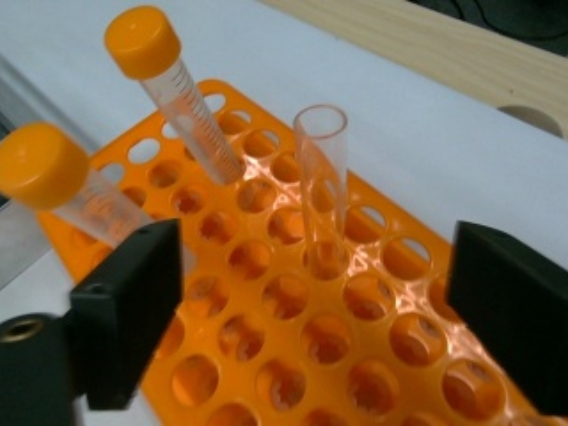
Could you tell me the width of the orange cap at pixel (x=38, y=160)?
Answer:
To grasp the orange cap at pixel (x=38, y=160), the gripper must open about 22 mm.
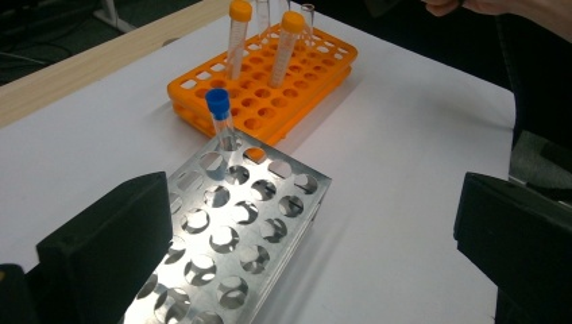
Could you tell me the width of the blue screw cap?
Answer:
To grasp the blue screw cap, the gripper must open about 14 mm.
